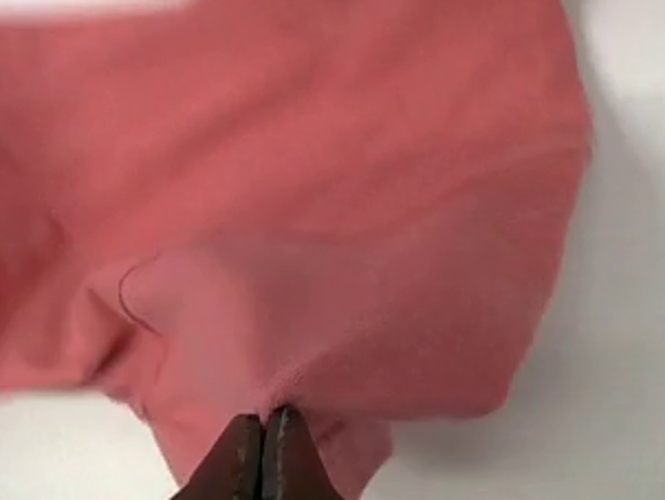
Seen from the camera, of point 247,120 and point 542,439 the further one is point 247,120.
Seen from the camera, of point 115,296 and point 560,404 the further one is point 115,296.
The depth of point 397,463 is 31.6 cm.
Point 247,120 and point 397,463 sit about 14.1 cm from each other.
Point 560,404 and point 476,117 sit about 10.1 cm from each other.
